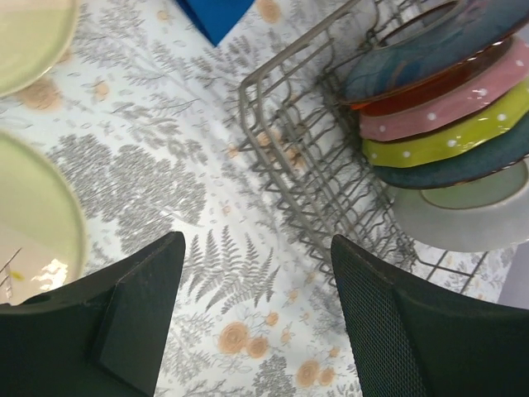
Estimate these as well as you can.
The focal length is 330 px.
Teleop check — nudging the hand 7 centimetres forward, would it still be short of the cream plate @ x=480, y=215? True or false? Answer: True.
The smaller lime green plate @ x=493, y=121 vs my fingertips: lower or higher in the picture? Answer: In the picture, the smaller lime green plate @ x=493, y=121 appears higher than the fingertips.
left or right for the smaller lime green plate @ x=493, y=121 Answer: Right, that's it.
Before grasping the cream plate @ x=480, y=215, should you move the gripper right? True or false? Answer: True.
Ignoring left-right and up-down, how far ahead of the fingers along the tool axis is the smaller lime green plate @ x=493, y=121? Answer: Roughly 18.1 centimetres ahead of the tips.
